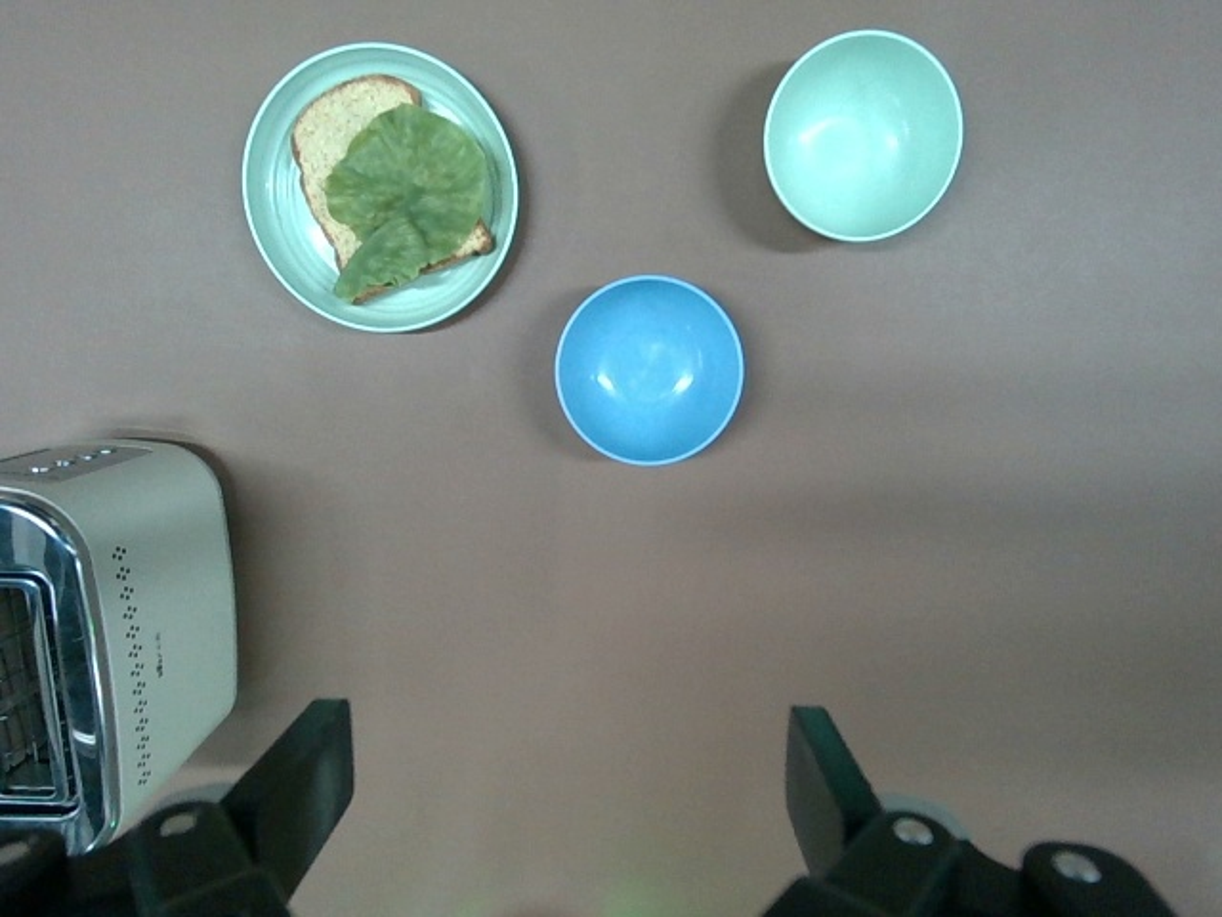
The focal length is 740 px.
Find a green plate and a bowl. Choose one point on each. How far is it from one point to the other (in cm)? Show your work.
Green plate: pixel (291, 239), depth ~ 54.7 cm
Bowl: pixel (863, 125), depth ~ 54.0 cm
Offset in the image plane ~ 43.1 cm
Depth offset = 54.7 - 54.0 = 0.7 cm
Straight-line distance = sqrt(offset in the image plane**2 + depth offset**2) = sqrt(43.1**2 + 0.7**2) = 43.1 cm
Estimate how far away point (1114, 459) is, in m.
0.60
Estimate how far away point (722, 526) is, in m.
0.61
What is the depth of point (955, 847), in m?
0.10
